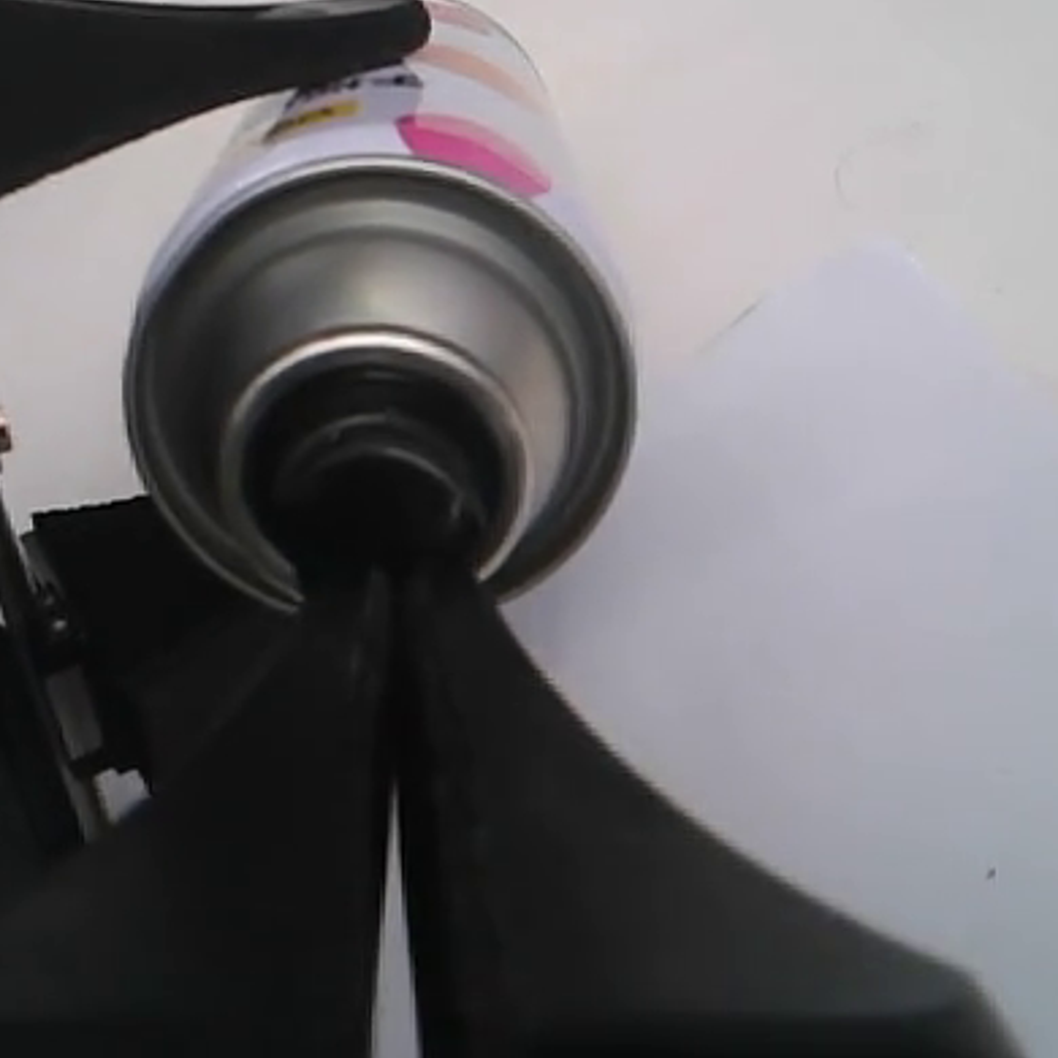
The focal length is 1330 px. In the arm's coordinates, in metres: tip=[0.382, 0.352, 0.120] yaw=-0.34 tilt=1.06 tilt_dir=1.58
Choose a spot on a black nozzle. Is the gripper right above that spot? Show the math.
Black nozzle: at (378, 470)
Spot straight below the gripper: (805, 988)
Gap right in the image ≈ 0.001 m
Gap up in the image ≈ 0.024 m
Image right, in the arm's axes = (cos(yaw), sin(yaw)) = (cos(-0.34), sin(-0.34)) = (0.943, -0.333)
Image up, in the arm's axes = (-sin(yaw), cos(yaw)) = (0.333, 0.943)
Move = gap right * image right + gap up * image up = 0.001 * (0.943, -0.333) + 0.024 * (0.333, 0.943) = (0.009, 0.022) m
Goal = tip + move = (0.382, 0.352) + (0.009, 0.022) = (0.391, 0.374) m
Length of the move = sqrt(0.009^2 + 0.022^2) = 0.024 m
Lined up (within 0.02 m)? 0.024 >= 0.02, so no
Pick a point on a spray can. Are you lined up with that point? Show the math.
Spray can: at (408, 278)
Spot straight below the gripper: (805, 988)
Gap right in the image ≈ 0.006 m (measured parallel to the ground, though from here the point appears left of the landing spot)
Gap up in the image ≈ 0.044 m
Image right, in the arm's axes = (cos(yaw), sin(yaw)) = (cos(-0.34), sin(-0.34)) = (0.943, -0.333)
Image up, in the arm's axes = (-sin(yaw), cos(yaw)) = (0.333, 0.943)
Move = gap right * image right + gap up * image up = 0.006 * (0.943, -0.333) + 0.044 * (0.333, 0.943) = (0.020, 0.039) m
Goal = tip + move = (0.382, 0.352) + (0.020, 0.039) = (0.402, 0.391) m
Length of the move = sqrt(0.020^2 + 0.039^2) = 0.044 m
Lined up (within 0.02 m)? 0.044 >= 0.02, so no
